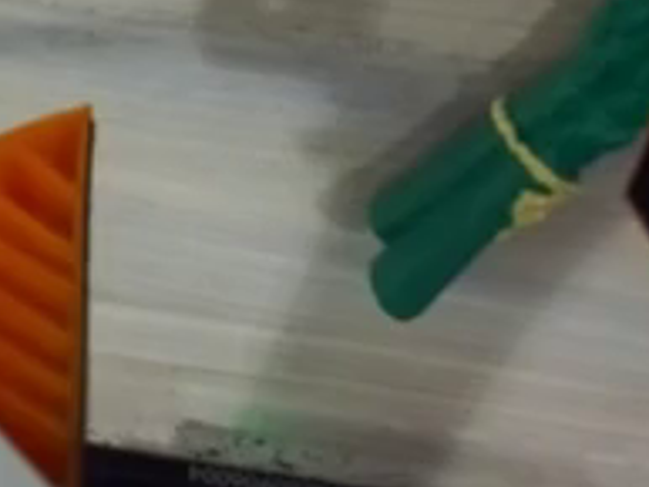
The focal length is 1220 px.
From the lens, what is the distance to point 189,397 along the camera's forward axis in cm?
29.2

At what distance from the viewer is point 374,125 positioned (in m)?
0.24

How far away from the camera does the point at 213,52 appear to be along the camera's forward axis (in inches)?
9.13

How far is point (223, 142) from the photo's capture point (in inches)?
9.66

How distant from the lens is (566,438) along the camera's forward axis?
0.30 meters

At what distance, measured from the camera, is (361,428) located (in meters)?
0.30

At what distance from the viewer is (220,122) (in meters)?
0.24

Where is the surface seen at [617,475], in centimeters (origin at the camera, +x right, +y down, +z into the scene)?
(6.4, 5.2, 30.3)

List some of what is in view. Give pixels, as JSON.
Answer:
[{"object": "vegetable", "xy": [573, 125]}]

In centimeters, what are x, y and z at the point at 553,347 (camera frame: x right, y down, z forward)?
(4.7, 2.2, 27.8)

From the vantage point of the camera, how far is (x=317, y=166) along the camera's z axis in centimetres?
24.8
